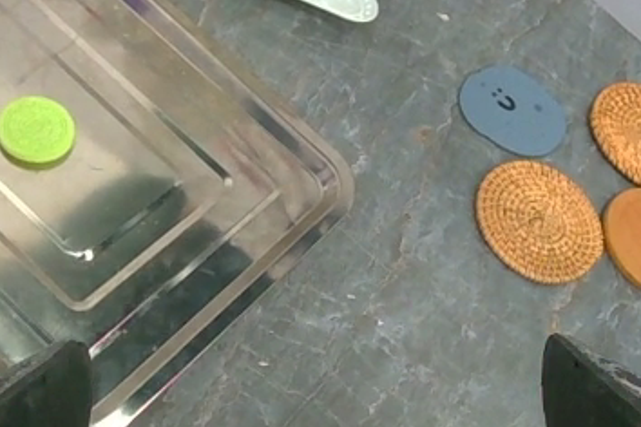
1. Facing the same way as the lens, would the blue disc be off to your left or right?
right
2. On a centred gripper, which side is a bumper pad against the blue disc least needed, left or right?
left
